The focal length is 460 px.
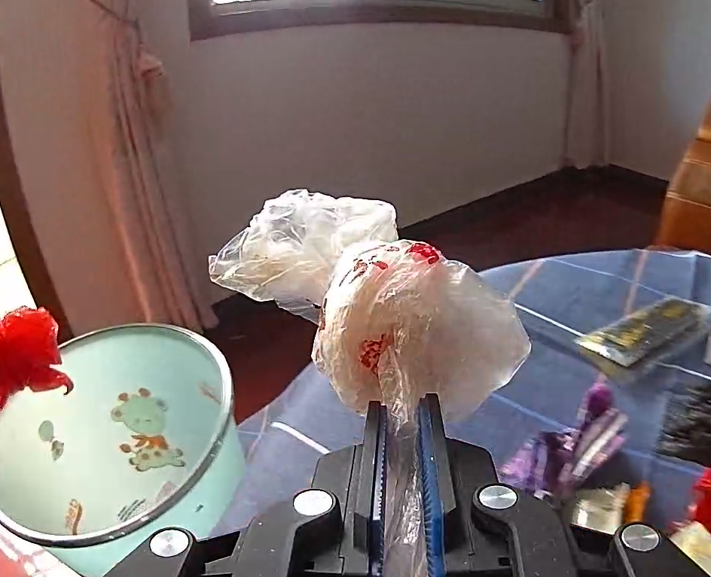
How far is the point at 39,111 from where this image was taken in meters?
0.818

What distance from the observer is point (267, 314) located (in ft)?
4.772

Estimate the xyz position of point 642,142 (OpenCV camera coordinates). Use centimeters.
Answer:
(152.8, -80.3, 207.7)

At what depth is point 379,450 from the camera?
91 mm

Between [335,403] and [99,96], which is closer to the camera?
[335,403]

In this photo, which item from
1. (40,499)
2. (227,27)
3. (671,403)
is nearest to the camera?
(671,403)

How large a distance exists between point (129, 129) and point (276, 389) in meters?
0.728

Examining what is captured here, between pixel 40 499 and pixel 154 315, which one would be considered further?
pixel 154 315

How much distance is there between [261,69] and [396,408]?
124.3cm

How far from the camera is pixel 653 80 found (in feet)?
6.166

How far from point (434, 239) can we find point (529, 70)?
91.2cm

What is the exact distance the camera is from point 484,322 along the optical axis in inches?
4.73

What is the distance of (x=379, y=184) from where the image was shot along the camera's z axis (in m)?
1.572

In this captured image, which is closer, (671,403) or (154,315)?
(671,403)

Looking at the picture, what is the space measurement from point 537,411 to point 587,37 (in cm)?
232.6

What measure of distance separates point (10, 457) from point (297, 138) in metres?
1.186

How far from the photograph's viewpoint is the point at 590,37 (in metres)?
1.856

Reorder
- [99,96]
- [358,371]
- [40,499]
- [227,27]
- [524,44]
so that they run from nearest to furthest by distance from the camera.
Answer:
[358,371] → [40,499] → [99,96] → [227,27] → [524,44]

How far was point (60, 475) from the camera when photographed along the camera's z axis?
0.340 m

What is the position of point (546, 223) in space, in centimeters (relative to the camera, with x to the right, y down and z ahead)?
(84.2, -29.1, 192.8)

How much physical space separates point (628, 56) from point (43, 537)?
2723mm

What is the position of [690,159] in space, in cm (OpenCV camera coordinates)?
(78.8, -31.4, 86.6)

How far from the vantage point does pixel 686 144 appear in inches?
74.47
